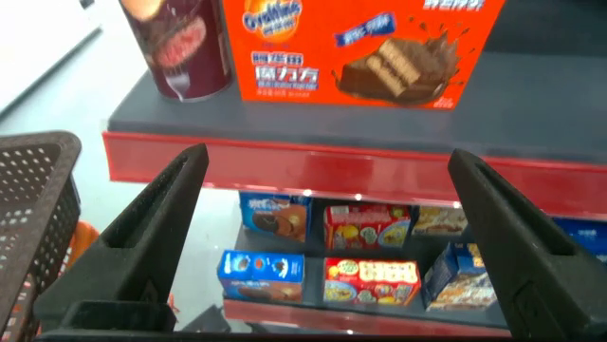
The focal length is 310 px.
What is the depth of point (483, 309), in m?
0.503
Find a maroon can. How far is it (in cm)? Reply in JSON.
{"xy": [175, 25], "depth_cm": 21.3}
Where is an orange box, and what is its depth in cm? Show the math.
Pixel: (365, 52)
Edge pixels: (233, 54), (479, 54)
Span in the image = 479 - 233 = 246 px
True span ~ 16.8 cm
Depth = focal length * true span / span in the image = 310 * 16.8 / 246 = 21.2 cm
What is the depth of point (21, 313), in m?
0.246
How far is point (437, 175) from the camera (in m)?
0.224
